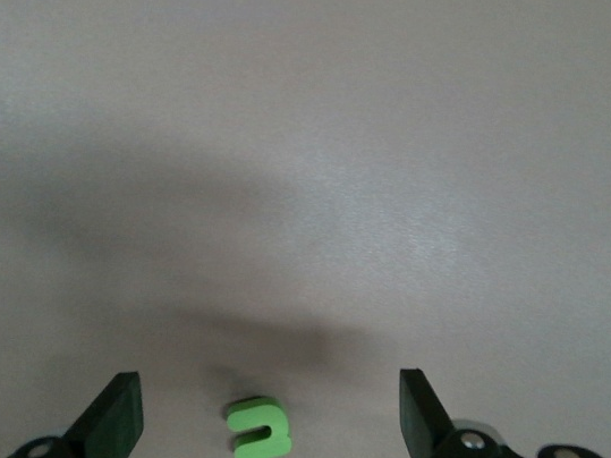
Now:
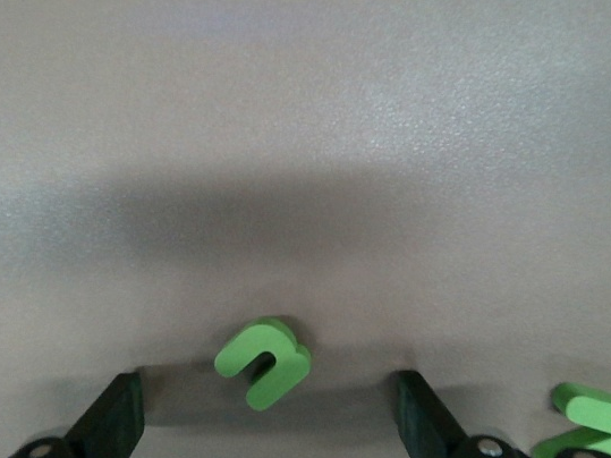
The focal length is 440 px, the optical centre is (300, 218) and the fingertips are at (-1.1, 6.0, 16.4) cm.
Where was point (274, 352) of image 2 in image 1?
[272, 428]
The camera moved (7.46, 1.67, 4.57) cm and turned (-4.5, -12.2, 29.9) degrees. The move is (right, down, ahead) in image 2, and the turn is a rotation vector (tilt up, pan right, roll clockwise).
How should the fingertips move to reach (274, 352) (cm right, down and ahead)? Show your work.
Match in image 1: (272, 428)
Lens distortion: small
Corrected for the turn = (272, 428) rotated by (4.5, 12.2, -29.9) degrees = (462, 357)
Disparity in x = 462 − 274 = 188 px
Pixels from centre = 462 − 300 = 162 px
Depth = (focal length × move right − pixels from centre × move ahead) / disparity = (440 × 7.46 − 162 × 4.57) / 188 = (3282.4 − 740.34) / 188 = 2542.06 / 188 = 13.5 cm
Right of the camera = (x − centre x) × depth / focal length = (274 − 300) × 13.5 / 440 = -0.8 cm
Down from the camera = (y − centre y) × depth / focal length = (352 − 218) × 13.5 / 440 = 4.1 cm
From the fingertips = (right, down, depth) − fingertips = (-0.8, 4.1, 13.5) − (-1.1, 6.0, 16.4) = (0.3, -1.9, -2.9) cm
Would closing now pinch that exact spot? no
